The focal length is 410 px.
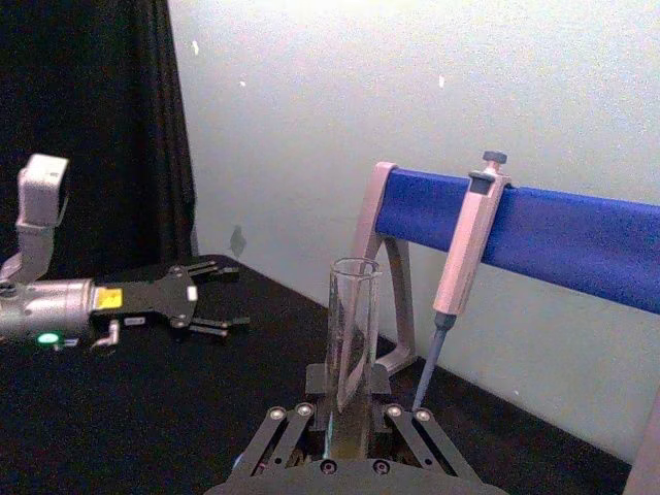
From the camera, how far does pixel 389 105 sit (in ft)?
1.757

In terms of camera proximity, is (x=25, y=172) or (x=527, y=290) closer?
(x=25, y=172)

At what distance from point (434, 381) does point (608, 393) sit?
0.186 m

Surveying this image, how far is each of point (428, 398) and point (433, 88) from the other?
37.0cm

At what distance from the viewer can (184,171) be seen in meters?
0.986

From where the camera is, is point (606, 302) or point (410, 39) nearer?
point (606, 302)

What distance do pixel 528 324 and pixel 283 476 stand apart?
426 millimetres

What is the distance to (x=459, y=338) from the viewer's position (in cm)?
52.1

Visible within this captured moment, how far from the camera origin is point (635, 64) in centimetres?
33.9

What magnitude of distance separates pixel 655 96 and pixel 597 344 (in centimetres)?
23.3

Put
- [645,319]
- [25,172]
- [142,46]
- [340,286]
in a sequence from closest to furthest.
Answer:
1. [340,286]
2. [25,172]
3. [645,319]
4. [142,46]

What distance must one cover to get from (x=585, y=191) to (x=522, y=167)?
6.5cm

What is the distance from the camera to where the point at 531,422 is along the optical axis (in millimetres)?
446

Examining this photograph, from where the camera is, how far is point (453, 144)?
47.8 centimetres

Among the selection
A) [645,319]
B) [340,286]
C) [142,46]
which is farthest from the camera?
[142,46]

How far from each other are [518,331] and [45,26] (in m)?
1.001

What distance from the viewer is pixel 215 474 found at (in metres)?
0.367

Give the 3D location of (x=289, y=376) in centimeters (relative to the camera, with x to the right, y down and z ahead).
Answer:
(-4.8, 16.4, 51.4)

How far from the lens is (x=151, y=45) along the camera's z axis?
0.909 m

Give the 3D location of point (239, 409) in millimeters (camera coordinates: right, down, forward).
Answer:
(-98, 181, 452)

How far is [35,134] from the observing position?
82.1cm

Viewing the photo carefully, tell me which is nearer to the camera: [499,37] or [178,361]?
[499,37]

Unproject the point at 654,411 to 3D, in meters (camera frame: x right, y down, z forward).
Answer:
(0.205, 0.103, 0.253)
